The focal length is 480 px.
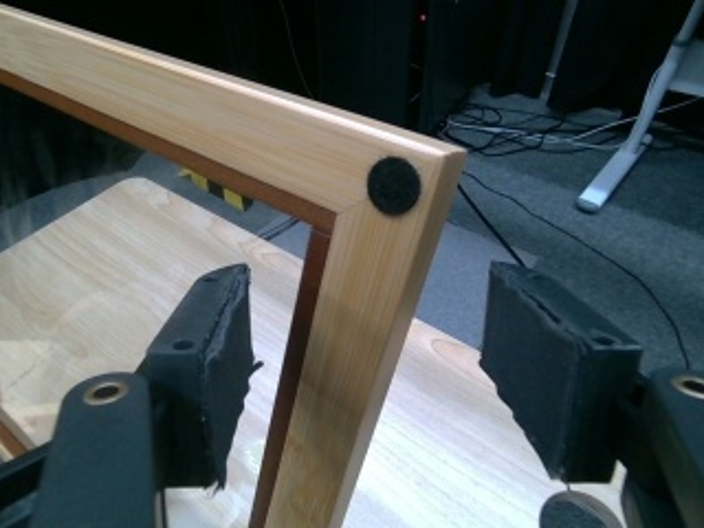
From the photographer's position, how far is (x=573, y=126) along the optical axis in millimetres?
1806

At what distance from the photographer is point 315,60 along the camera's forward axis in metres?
1.44

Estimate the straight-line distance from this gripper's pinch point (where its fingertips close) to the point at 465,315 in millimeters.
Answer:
1147

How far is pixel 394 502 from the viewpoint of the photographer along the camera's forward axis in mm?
304

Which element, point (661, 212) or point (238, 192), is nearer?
point (238, 192)

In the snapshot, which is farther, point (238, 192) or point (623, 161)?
point (623, 161)

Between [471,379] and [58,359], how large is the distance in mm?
276

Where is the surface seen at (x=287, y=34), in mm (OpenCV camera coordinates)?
(-189, -665, 1369)

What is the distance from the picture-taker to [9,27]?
5.59 inches

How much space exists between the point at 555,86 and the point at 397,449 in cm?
186.3

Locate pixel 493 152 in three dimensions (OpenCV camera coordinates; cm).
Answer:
(49.6, -39.0, 170.6)

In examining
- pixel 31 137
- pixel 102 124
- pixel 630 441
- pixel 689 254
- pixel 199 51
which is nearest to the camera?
pixel 630 441

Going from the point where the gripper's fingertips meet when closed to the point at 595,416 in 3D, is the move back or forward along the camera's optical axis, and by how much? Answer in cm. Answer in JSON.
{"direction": "back", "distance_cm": 4.0}

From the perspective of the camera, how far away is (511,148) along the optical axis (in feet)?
5.63

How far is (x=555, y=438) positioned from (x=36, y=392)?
9.62 inches

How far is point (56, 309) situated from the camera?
19.5 cm

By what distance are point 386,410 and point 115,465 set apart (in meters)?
0.31

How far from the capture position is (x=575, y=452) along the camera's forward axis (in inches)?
2.93

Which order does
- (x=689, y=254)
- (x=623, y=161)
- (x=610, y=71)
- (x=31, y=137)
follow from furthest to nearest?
1. (x=610, y=71)
2. (x=623, y=161)
3. (x=689, y=254)
4. (x=31, y=137)

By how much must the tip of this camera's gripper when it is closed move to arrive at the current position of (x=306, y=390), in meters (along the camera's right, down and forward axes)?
(-0.014, 0.021, 0.000)

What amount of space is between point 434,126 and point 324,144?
1717 mm

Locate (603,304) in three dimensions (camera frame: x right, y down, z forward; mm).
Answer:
(630, 102, 1229)

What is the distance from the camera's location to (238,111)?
0.342 ft

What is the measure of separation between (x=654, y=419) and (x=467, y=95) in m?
2.04

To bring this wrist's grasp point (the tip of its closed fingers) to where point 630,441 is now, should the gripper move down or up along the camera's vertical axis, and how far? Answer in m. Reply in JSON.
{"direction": "down", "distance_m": 0.016}

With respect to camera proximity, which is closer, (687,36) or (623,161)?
(687,36)

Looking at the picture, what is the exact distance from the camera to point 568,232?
1414 millimetres
